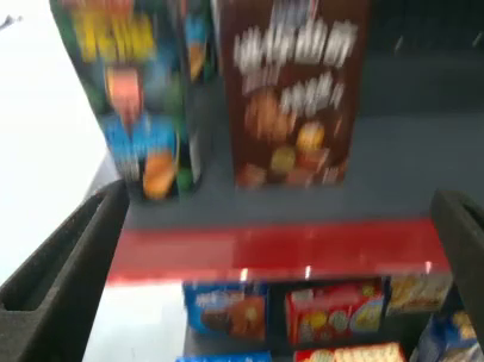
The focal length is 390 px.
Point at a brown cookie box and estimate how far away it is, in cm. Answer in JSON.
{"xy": [293, 41], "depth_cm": 23.5}
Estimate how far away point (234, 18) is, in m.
0.228
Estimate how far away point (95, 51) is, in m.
0.239
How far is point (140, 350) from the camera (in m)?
1.230
